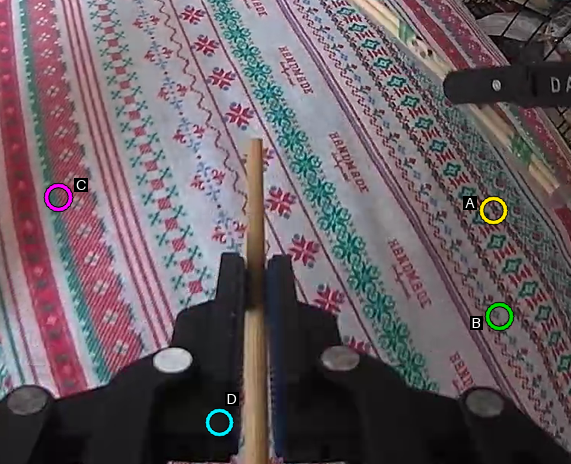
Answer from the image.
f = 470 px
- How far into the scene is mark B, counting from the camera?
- Depth: 24.8 cm.
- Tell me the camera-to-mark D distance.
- 7.1 cm from the camera.
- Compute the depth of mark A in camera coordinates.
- The camera is 27.7 cm from mark A.
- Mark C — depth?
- About 21.1 cm.
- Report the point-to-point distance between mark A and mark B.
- approx 6.9 cm
